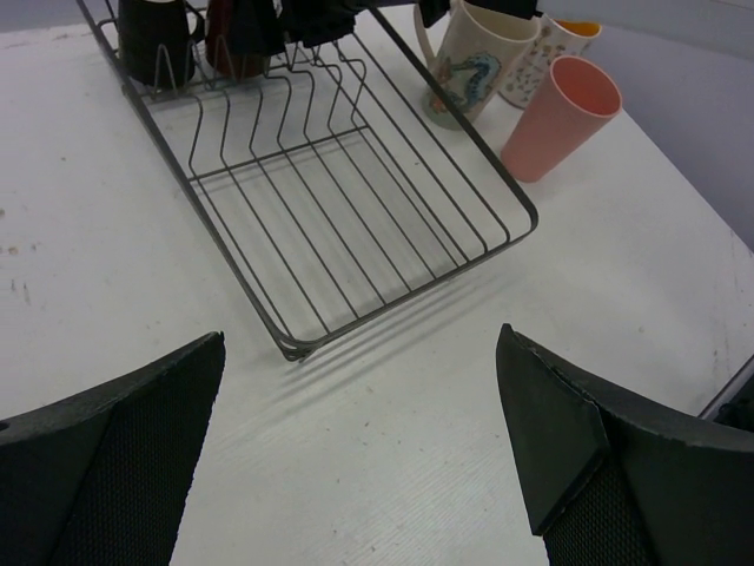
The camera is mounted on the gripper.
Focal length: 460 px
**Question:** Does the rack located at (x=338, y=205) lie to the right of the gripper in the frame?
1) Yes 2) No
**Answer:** 2)

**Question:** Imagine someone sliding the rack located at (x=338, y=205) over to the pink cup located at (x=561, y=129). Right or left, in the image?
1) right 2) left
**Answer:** 1)

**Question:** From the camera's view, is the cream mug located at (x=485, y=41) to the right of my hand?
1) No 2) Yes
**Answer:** 2)

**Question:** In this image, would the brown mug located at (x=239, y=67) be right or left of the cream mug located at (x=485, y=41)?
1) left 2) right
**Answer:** 1)

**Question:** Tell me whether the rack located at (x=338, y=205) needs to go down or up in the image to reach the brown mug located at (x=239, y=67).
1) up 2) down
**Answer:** 1)

